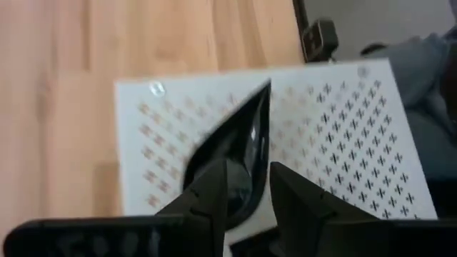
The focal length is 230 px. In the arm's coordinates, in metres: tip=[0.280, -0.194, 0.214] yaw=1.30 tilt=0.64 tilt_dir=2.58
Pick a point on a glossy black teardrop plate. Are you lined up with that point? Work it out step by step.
Glossy black teardrop plate: pixel (237, 143)
Going straight down, the gripper lands at: (236, 175)
Gap right in the image ≈ 0.001 m
Gap up in the image ≈ 0.020 m
Image right, in the arm's axes = (cos(yaw), sin(yaw)) = (cos(1.30), sin(1.30)) = (0.267, 0.964)
Image up, in the arm's axes = (-sin(yaw), cos(yaw)) = (-0.964, 0.267)
Move = gap right × image right + gap up × image up = 0.001 × (0.267, 0.964) + 0.020 × (-0.964, 0.267) = (-0.019, 0.006) m
Target = tip + move = (0.280, -0.194) + (-0.019, 0.006) = (0.261, -0.188) m
Length of the move = √((-0.019)² + 0.006²) = 0.01992 m
Lined up (within 0.02 m)? 0.01992 < 0.02, so yes
